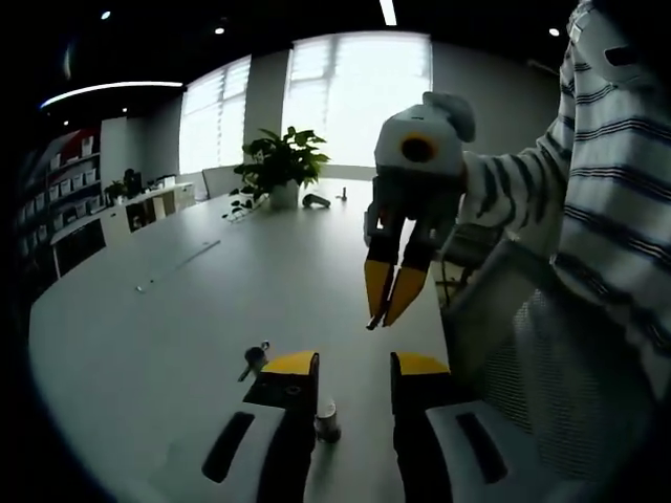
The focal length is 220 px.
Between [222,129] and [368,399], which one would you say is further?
[222,129]

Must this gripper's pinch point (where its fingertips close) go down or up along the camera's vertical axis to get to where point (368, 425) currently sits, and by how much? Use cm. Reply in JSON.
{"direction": "down", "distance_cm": 10.8}

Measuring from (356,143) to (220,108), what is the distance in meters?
2.352

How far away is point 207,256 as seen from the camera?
1.565 ft

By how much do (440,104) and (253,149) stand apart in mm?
860

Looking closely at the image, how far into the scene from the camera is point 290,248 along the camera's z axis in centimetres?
54.1

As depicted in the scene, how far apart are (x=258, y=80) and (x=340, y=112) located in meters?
1.342

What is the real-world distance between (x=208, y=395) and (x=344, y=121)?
107.08 inches

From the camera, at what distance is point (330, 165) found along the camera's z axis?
98.19 inches

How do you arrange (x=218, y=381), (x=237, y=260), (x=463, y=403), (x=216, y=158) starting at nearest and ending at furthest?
1. (x=463, y=403)
2. (x=218, y=381)
3. (x=237, y=260)
4. (x=216, y=158)

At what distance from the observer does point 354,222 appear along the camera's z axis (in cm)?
77.1

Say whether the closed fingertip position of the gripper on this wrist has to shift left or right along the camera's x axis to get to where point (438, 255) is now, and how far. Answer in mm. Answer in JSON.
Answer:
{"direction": "right", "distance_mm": 65}

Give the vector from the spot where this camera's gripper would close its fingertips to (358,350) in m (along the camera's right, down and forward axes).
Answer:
(0.005, 0.062, 0.153)

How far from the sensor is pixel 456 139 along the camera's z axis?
0.451ft

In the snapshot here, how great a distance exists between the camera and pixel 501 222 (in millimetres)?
233

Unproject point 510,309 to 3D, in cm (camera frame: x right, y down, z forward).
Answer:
(21.3, 7.1, 23.9)

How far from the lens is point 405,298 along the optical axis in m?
0.156

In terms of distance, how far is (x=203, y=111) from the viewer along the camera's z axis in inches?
99.23

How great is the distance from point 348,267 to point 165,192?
3.262m

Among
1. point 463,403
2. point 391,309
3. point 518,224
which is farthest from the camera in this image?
point 518,224

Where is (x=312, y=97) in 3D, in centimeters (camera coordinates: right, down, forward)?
(-47.4, -194.7, 219.9)

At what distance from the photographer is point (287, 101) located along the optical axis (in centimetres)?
224.6

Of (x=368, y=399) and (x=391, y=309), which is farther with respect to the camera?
(x=368, y=399)

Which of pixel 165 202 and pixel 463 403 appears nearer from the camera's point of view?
pixel 463 403

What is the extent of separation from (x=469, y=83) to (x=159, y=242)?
2937 mm

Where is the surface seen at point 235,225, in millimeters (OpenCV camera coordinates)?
(-404, -107, 695)

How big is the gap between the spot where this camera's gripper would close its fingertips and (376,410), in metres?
0.127
